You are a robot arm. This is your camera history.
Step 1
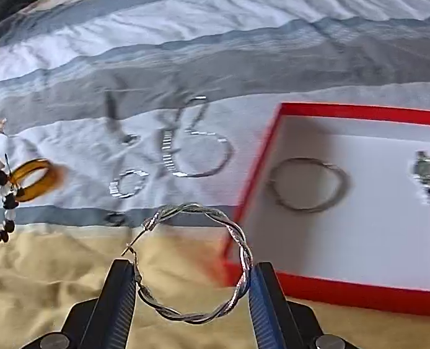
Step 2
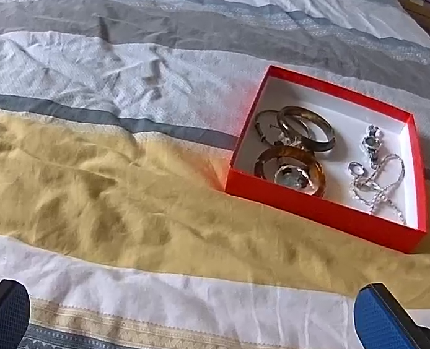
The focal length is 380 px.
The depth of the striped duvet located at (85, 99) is 16.9 inches.
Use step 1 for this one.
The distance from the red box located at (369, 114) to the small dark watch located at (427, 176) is 3.5 inches.
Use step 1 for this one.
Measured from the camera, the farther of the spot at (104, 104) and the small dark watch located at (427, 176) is the spot at (104, 104).
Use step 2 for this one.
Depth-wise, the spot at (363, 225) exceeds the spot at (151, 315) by 3.1 inches.
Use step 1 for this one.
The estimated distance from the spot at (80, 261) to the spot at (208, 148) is 7.3 inches.
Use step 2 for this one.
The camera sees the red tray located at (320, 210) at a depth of 13.2 inches.
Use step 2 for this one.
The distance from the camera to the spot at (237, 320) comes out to 10.4 inches.
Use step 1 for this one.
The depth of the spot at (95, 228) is 14.6 inches.
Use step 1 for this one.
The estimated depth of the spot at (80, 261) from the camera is 13.4 inches.
